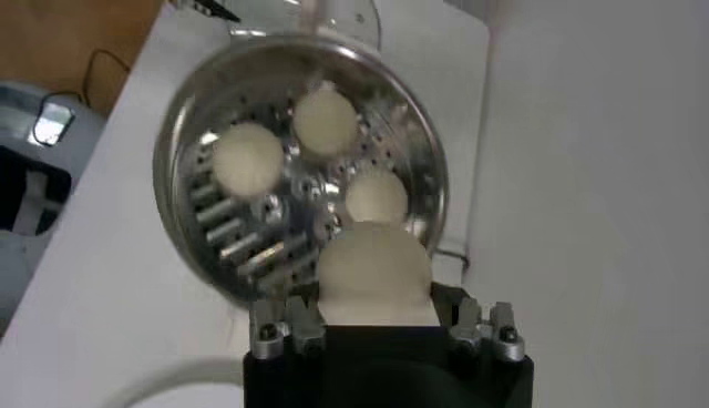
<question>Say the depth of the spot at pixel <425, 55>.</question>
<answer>Approximately 713 mm</answer>
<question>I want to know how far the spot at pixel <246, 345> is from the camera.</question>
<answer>Approximately 499 mm</answer>
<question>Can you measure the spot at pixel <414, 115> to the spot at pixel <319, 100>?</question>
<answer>Approximately 109 mm</answer>
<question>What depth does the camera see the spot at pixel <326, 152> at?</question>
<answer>Approximately 422 mm</answer>
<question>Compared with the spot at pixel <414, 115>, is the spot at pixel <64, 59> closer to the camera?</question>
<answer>No</answer>
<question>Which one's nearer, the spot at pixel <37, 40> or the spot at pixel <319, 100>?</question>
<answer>The spot at pixel <319, 100></answer>
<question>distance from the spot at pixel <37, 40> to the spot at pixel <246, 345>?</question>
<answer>Approximately 1348 mm</answer>
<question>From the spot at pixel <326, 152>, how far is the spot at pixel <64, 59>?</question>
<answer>Approximately 1290 mm</answer>
